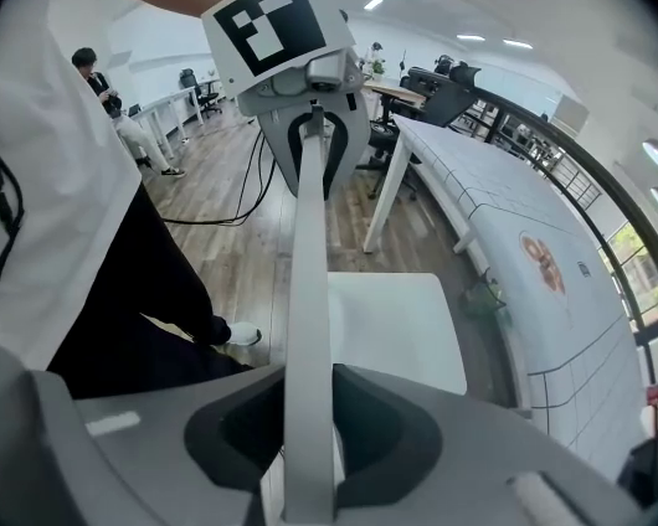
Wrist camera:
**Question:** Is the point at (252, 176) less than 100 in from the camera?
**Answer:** Yes.

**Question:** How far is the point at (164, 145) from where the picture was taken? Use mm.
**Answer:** 1749

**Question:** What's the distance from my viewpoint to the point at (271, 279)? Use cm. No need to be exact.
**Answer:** 104

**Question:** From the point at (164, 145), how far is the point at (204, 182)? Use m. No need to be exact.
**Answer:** 1.22

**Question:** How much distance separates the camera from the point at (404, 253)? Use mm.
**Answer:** 1233

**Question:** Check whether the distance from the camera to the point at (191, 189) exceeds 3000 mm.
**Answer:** No.

